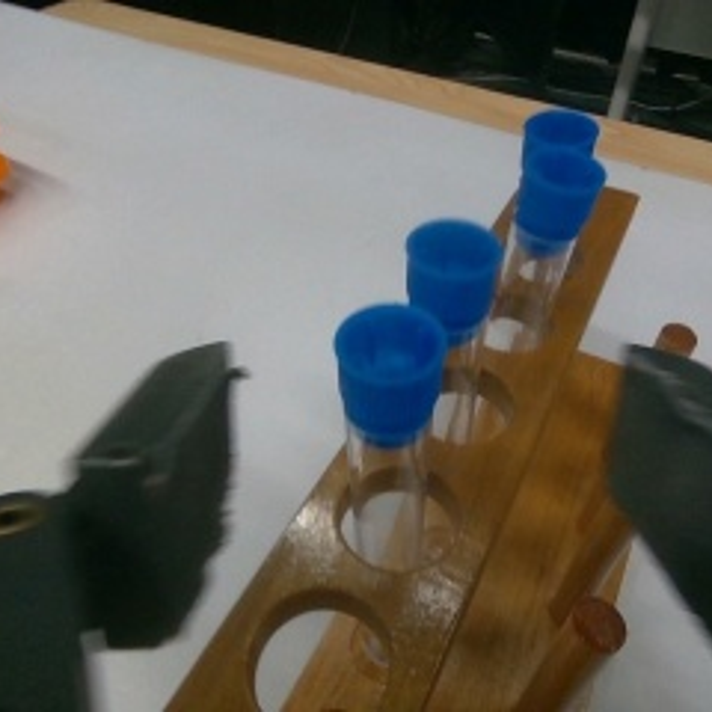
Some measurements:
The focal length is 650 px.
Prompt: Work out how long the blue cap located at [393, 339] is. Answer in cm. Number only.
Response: 2.1

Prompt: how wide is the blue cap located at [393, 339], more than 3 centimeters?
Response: no

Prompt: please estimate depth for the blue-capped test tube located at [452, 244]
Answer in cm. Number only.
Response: 11.2

